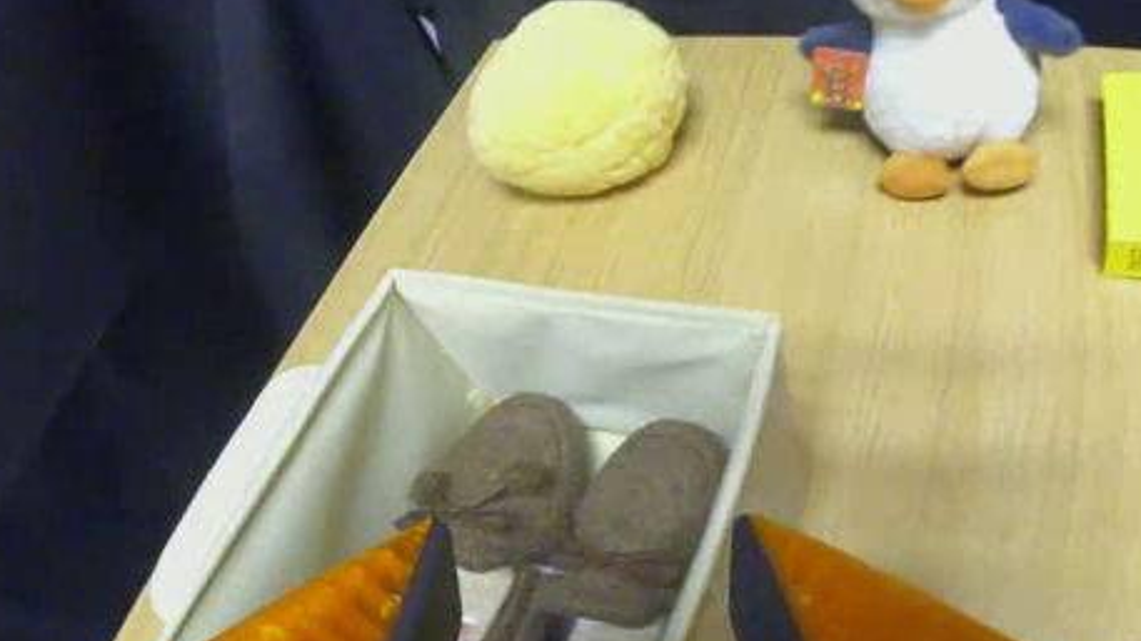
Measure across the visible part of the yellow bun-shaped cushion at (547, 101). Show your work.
Real span ≈ 16.1 cm
Edges: (466, 108), (687, 89)
Span in pixels = √((687 - 466)² + (108 - 89)²) = 222 px
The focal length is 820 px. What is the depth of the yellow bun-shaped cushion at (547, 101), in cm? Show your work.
Distance = focal length · real span / span in pixels = 820 · 16.1 / 222 = 59.5 cm
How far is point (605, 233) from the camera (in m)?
0.61
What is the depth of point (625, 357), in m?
0.36
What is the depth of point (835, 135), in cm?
61.0
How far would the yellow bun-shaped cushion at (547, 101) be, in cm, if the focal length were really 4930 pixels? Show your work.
Distance = focal length · real span / span in pixels = 4930 · 16.1 / 222 = 357.5 cm
